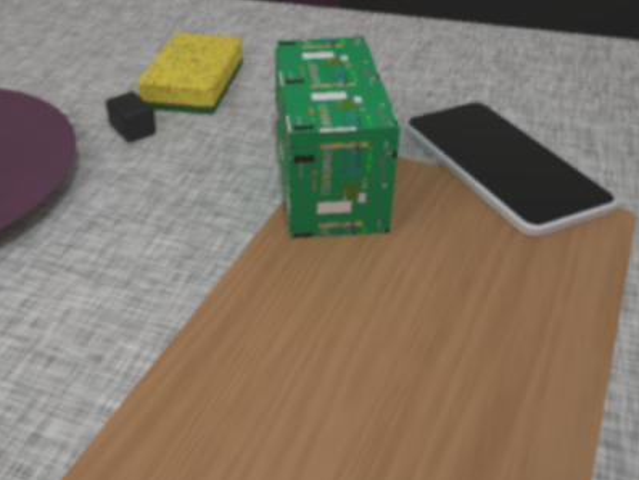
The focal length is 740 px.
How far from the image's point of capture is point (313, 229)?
1.459ft

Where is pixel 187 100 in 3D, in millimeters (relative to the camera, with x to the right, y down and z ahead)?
(-101, -107, 558)

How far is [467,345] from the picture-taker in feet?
1.262

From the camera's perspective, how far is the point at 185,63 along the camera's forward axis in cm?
57.9

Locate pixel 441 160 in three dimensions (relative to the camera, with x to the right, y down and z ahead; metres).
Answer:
(0.082, -0.054, 0.511)

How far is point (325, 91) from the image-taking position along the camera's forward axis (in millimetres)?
437

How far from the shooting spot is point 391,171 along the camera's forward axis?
425mm

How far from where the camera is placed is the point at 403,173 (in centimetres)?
50.5

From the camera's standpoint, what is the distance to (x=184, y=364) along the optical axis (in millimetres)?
367

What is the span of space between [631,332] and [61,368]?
0.290 meters

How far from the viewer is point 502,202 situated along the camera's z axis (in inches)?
18.40

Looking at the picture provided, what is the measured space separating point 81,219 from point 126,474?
0.193m

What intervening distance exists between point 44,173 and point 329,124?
7.92 inches

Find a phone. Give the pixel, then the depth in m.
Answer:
(511, 169), 0.495 m

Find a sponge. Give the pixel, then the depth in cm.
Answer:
(192, 73), 56.6 cm

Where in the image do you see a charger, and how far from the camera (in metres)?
[131, 116], 0.517 metres

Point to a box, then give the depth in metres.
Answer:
(333, 137), 0.406 metres
